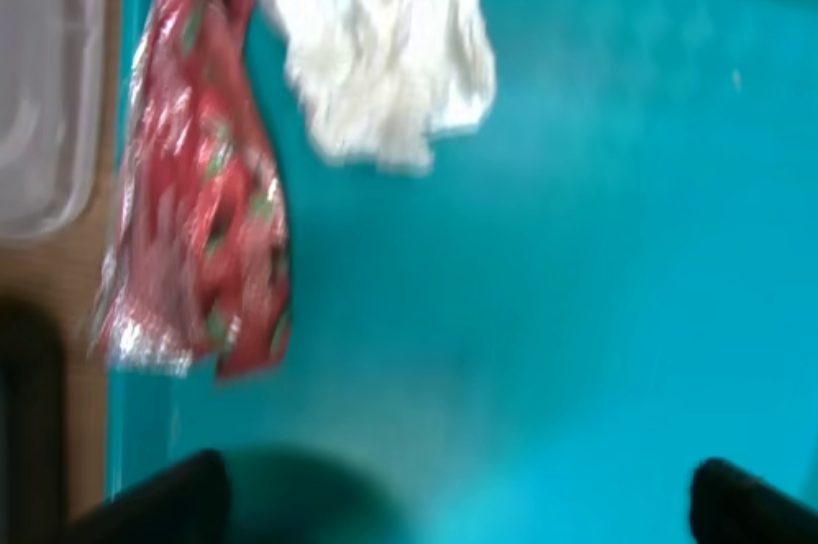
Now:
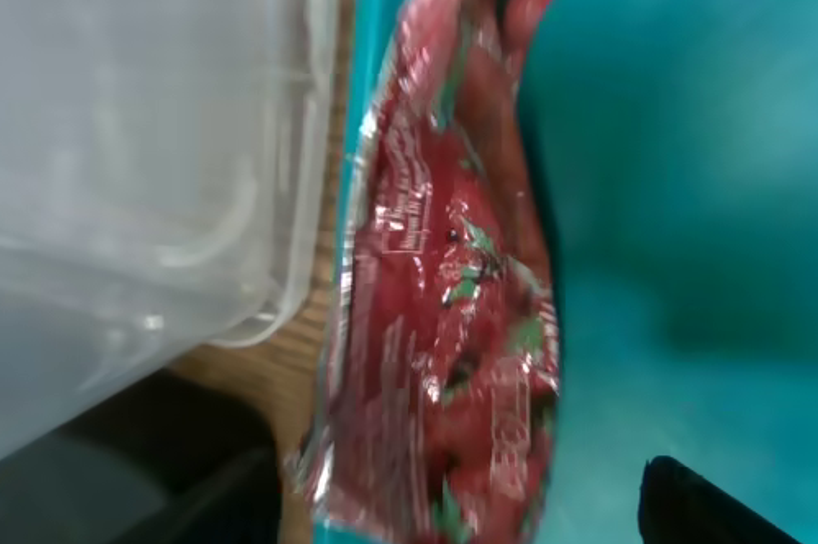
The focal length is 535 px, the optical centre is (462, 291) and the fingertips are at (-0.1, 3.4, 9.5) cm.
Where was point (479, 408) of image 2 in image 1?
[233, 255]
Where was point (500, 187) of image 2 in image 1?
[233, 101]
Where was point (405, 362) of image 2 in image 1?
[176, 221]
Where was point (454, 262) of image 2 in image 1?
[206, 146]
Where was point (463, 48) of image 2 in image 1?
[202, 13]
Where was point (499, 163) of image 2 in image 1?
[229, 84]
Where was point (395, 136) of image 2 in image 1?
[159, 63]
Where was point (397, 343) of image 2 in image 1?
[169, 206]
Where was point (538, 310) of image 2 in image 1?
[268, 185]
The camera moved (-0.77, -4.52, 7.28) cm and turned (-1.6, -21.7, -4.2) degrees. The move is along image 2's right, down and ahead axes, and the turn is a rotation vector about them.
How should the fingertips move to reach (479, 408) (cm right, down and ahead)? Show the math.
Same point in image 1: (233, 255)
Lens distortion: small
Corrected for the turn = (233, 255) rotated by (1.6, 21.7, 4.2) degrees = (451, 235)
Disparity in y = 235 − 408 = -173 px
Pixels from centre = 235 − 291 = -56 px
Depth = (focal length × move down − pixels from centre × move ahead) ÷ disparity = (535 × (-4.52) − (-56) × 7.28) ÷ (-173) = (-2418.2 − (-407.68)) ÷ (-173) = -2010.52 ÷ (-173) = 11.6 cm
Right of the camera = (x − centre x) × depth ÷ focal length = (479 − 462) × 11.6 ÷ 535 = 0.4 cm
Down from the camera = (y − centre y) × depth ÷ focal length = (408 − 291) × 11.6 ÷ 535 = 2.5 cm
Offset = (right, down, depth) − fingertips = (0.4, 2.5, 11.6) − (-0.1, 3.4, 9.5) = (0.5, -0.9, 2.1) cm
Would the fingertips close on that exact spot? no
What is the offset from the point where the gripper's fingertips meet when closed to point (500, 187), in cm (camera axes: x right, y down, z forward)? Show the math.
Same point in image 1: (233, 101)
Lens distortion: small
Corrected for the turn = (233, 101) rotated by (1.6, 21.7, 4.2) degrees = (461, 91)
Disparity in y = 91 − 187 = -96 px
Pixels from centre = 91 − 291 = -200 px
Depth = (focal length × move down − pixels from centre × move ahead) ÷ disparity = (535 × (-4.52) − (-200) × 7.28) ÷ (-96) = (-2418.2 − (-1456)) ÷ (-96) = -962.2 ÷ (-96) = 10.0 cm
Right of the camera = (x − centre x) × depth ÷ focal length = (500 − 462) × 10.0 ÷ 535 = 0.7 cm
Down from the camera = (y − centre y) × depth ÷ focal length = (187 − 291) × 10.0 ÷ 535 = -1.9 cm
Offset = (right, down, depth) − fingertips = (0.7, -1.9, 10.0) − (-0.1, 3.4, 9.5) = (0.8, -5.3, 0.5) cm
Would the fingertips close on that exact spot? no
